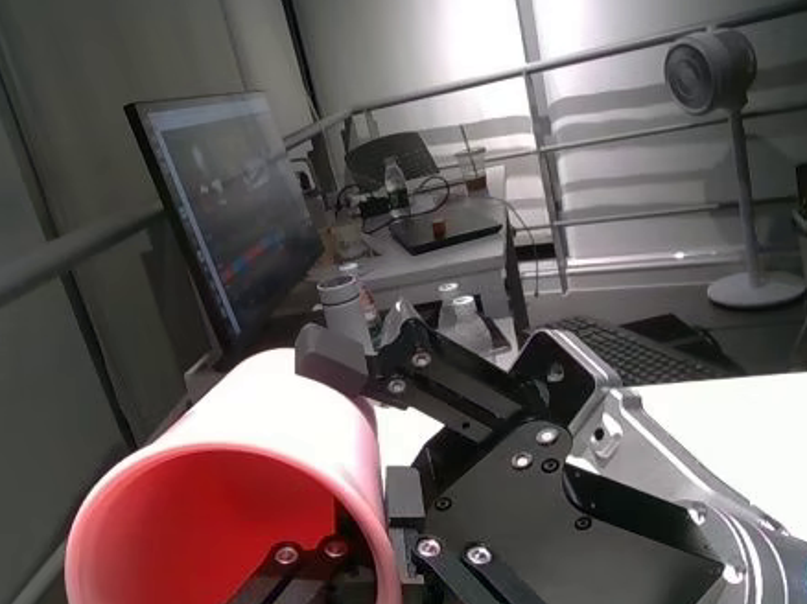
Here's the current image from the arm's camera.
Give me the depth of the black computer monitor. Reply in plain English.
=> The black computer monitor sits about 114.6 centimeters away.
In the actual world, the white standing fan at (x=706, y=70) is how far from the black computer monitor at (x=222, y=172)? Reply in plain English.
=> I'd say 194.6 centimeters.
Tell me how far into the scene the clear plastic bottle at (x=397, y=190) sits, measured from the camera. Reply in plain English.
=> 208.6 centimeters from the camera.
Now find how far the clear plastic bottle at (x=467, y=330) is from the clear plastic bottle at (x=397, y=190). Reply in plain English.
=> It's about 106.0 centimeters.
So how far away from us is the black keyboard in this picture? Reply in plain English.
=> Close to 114.8 centimeters.
